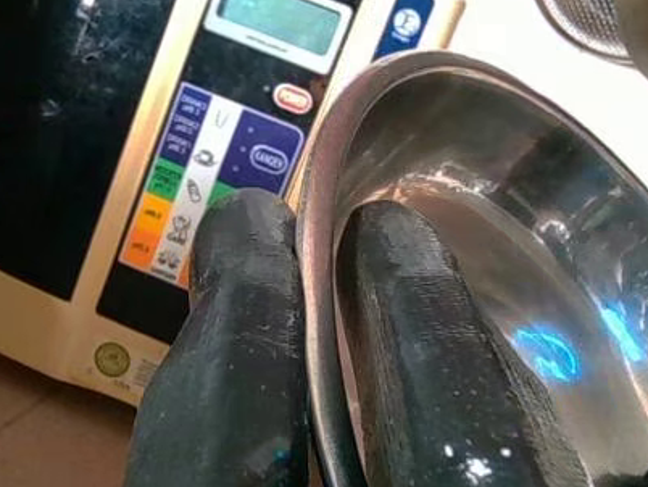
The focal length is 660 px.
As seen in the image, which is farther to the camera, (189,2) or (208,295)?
(189,2)

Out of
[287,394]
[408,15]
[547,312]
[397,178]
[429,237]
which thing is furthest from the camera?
[408,15]

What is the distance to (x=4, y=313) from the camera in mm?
350

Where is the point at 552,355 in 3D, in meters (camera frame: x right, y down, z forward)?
(0.068, 0.033, 0.201)

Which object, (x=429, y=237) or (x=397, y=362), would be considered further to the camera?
(x=429, y=237)

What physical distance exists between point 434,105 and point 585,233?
0.258 feet

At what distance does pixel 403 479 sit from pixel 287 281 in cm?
2.6

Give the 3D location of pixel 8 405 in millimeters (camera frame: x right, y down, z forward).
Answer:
(-174, 90, 351)

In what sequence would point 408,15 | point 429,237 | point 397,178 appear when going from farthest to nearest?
1. point 408,15
2. point 397,178
3. point 429,237

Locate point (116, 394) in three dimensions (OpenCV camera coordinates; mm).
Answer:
(-114, 83, 354)

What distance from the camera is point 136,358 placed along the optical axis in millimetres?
350

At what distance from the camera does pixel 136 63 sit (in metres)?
0.327

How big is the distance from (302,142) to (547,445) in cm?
28.2

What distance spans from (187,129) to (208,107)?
0.053ft

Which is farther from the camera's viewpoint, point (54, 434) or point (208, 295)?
point (54, 434)

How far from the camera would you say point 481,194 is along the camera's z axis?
0.637 ft

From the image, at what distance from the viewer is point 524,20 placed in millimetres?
444

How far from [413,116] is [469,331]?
0.316 feet

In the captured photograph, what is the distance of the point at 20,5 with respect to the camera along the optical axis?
12.92 inches

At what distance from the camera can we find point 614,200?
20.0 cm

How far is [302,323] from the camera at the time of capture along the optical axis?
7.2cm

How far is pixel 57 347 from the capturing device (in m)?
0.351

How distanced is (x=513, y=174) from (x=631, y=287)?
53 mm
